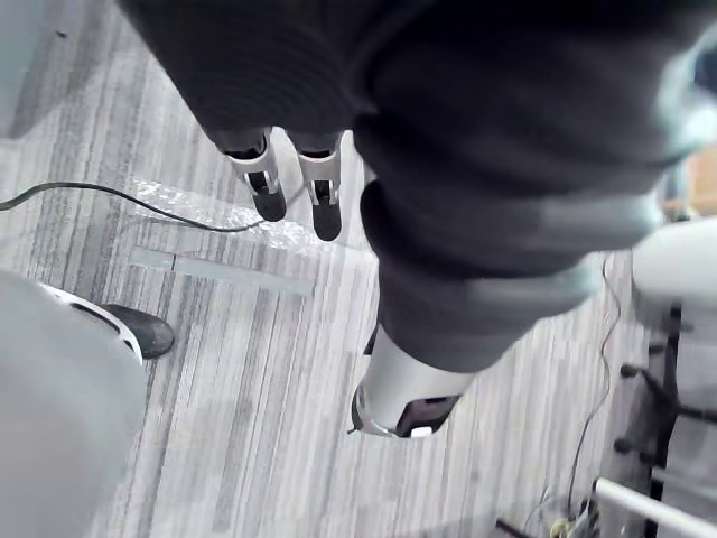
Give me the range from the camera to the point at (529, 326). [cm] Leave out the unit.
8.2
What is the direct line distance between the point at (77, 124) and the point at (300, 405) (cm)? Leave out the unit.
60.9
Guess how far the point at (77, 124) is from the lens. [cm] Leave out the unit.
51.0
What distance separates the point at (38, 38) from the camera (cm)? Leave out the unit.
48.7
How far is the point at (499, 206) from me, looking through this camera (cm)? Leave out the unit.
6.6
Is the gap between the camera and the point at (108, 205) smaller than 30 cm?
nope
